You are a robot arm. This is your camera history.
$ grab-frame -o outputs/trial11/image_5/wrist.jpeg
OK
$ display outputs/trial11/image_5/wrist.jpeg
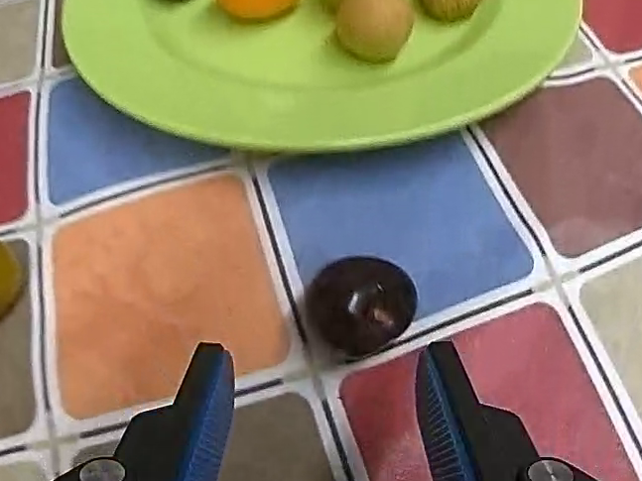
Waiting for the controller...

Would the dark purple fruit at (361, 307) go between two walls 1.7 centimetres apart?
No
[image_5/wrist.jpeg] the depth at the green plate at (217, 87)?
I'd estimate 20.9 centimetres.
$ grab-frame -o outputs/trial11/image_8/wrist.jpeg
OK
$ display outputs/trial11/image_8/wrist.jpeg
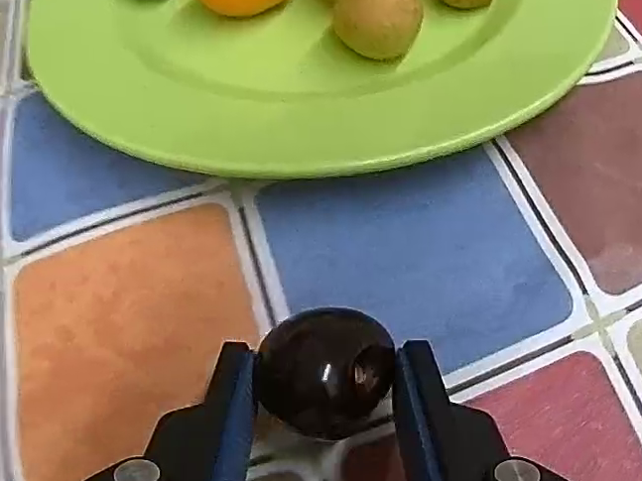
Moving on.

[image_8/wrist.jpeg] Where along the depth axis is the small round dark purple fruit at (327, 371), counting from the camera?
The small round dark purple fruit at (327, 371) sits about 11.2 centimetres away.
